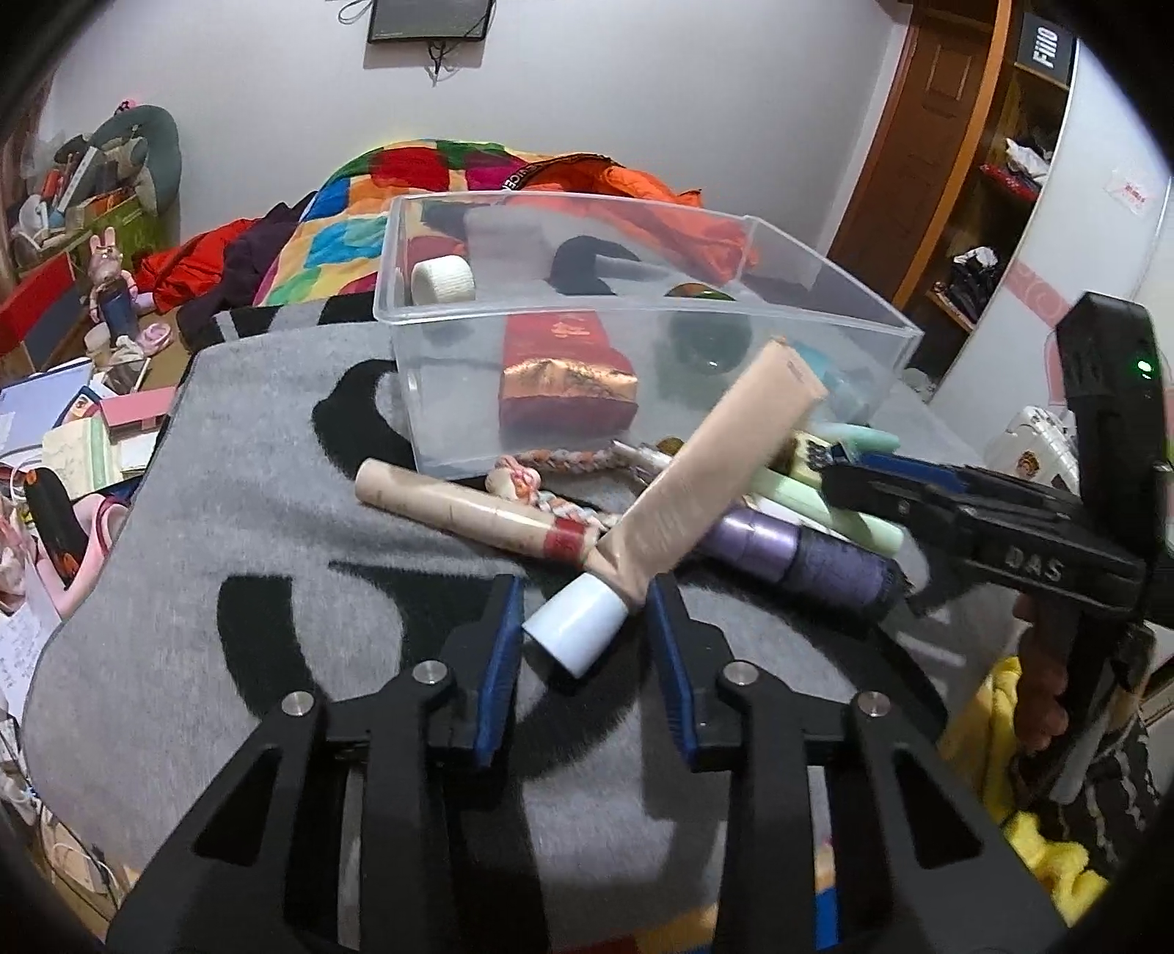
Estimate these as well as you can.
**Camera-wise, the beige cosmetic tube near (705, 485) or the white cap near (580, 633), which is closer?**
The white cap is the nearer one.

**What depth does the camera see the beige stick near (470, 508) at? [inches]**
Around 5.5 in.

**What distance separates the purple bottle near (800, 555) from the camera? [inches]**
It's 5.3 in away.

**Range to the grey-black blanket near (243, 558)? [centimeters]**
I'd say 12.2 cm.

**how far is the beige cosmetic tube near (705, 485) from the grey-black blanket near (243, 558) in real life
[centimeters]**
Straight line: 15.8 cm.

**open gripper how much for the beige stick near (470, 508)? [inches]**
Somewhere near 0.6 in.

